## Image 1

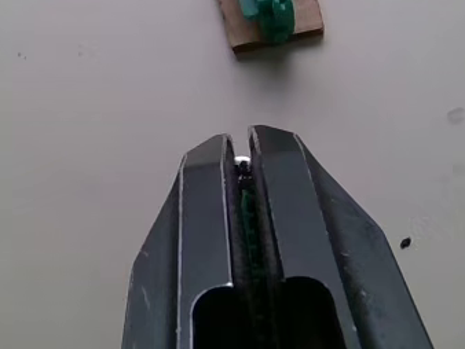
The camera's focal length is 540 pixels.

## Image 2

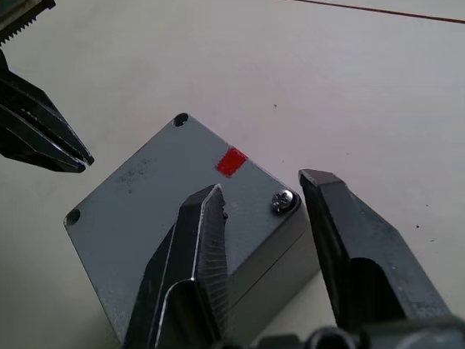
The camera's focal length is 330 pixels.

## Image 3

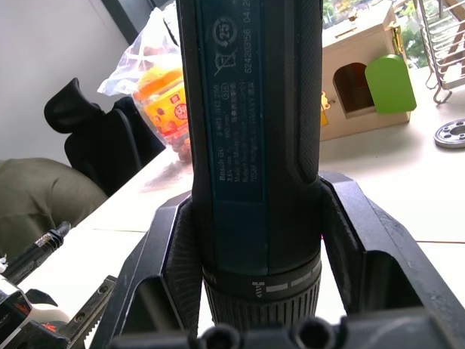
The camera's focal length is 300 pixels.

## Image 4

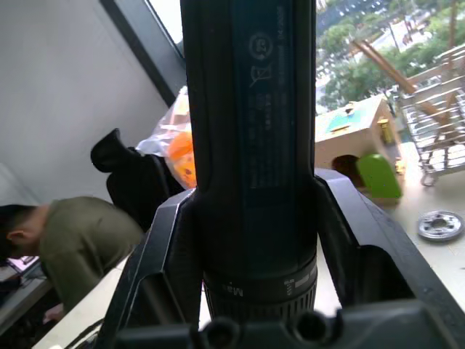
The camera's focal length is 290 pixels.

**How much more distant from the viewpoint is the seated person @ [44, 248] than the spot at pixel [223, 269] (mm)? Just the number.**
898

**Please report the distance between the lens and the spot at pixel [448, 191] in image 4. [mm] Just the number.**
376

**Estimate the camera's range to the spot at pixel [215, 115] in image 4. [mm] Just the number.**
68

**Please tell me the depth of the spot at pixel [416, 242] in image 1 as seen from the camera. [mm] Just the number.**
116

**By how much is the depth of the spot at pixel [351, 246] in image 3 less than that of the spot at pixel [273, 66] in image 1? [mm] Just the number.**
75

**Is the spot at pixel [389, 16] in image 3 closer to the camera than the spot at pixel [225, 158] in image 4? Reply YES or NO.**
NO

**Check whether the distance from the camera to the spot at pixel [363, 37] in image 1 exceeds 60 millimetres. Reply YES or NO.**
YES

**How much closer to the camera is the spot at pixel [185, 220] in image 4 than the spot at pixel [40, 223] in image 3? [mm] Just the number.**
816

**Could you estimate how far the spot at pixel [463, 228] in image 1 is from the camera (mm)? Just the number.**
118

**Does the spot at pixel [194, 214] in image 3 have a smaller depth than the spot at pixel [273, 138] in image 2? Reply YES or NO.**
YES

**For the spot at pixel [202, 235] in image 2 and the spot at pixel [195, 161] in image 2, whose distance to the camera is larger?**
spot at pixel [195, 161] in image 2

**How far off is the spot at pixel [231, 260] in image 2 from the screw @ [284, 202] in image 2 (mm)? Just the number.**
24

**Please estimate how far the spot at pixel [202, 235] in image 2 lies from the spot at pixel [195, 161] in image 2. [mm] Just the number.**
50

